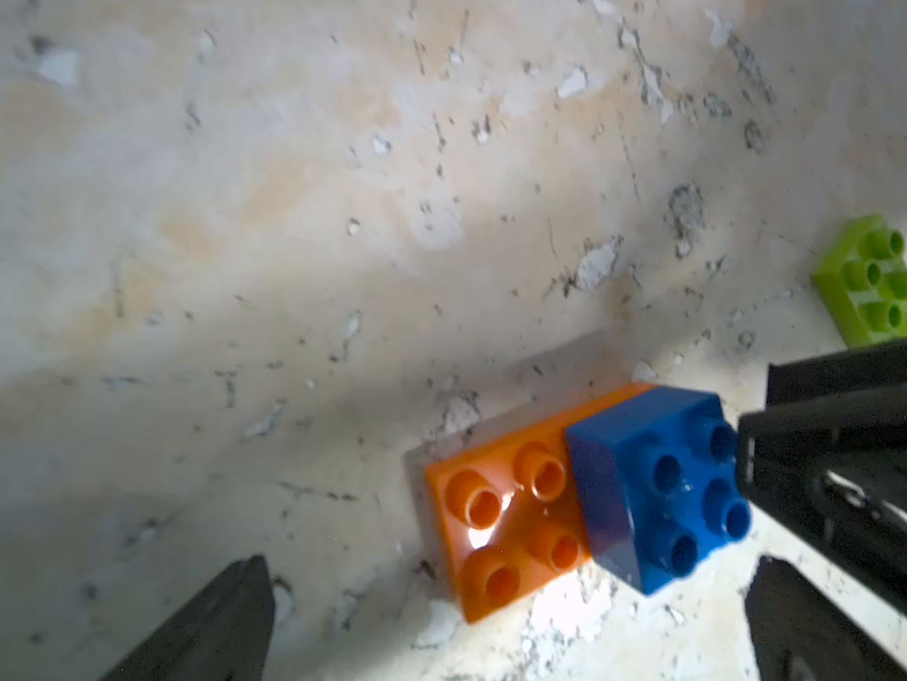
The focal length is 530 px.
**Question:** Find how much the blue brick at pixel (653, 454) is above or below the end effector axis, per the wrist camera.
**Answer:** Up by 0.4 in.

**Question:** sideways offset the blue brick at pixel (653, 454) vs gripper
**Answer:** Right by 1.1 in.

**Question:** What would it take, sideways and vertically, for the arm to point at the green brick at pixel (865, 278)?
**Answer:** Right by 4.4 in, then up by 0.5 in.

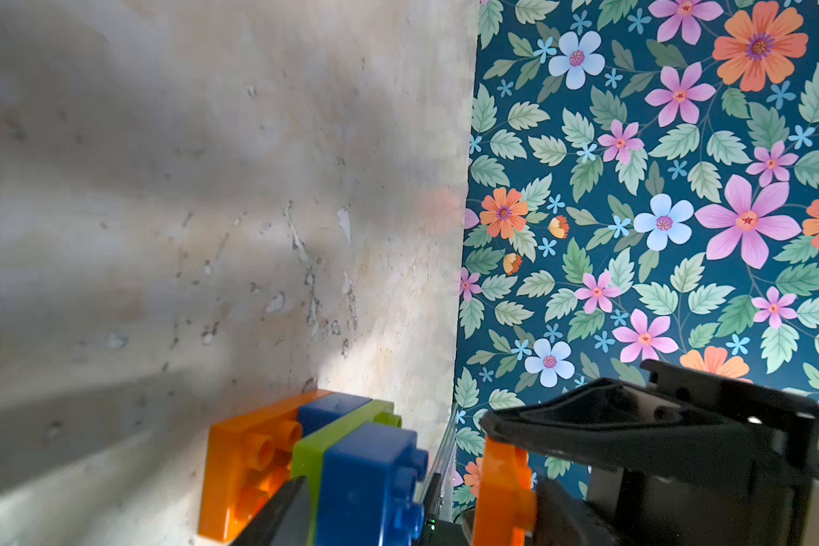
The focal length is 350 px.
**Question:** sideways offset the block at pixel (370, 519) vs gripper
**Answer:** Left by 0.5 in.

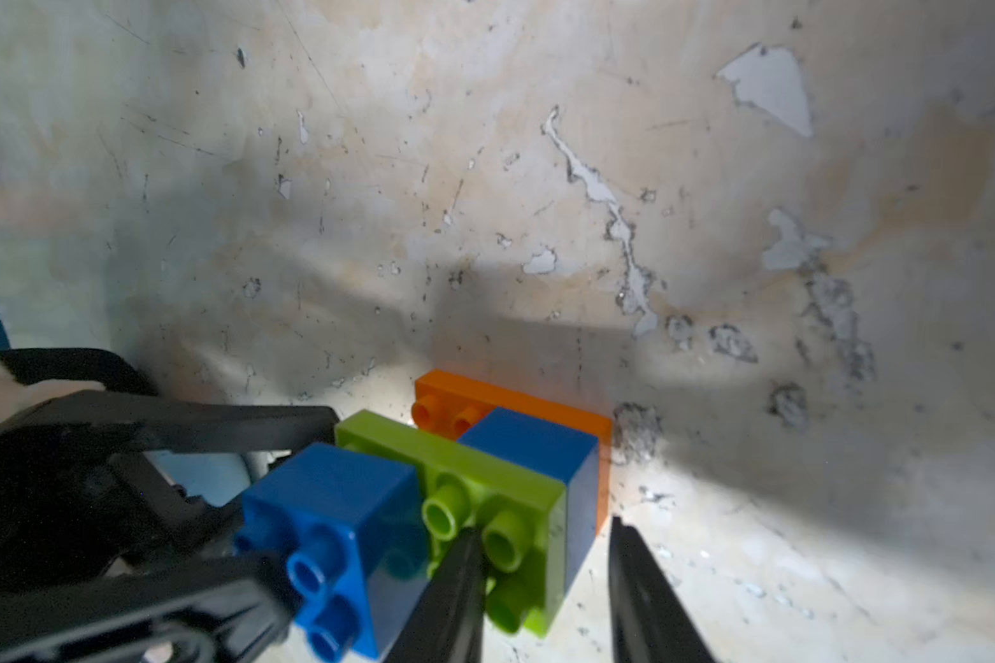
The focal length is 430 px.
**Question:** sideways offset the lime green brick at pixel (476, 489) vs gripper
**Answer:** Left by 0.5 in.

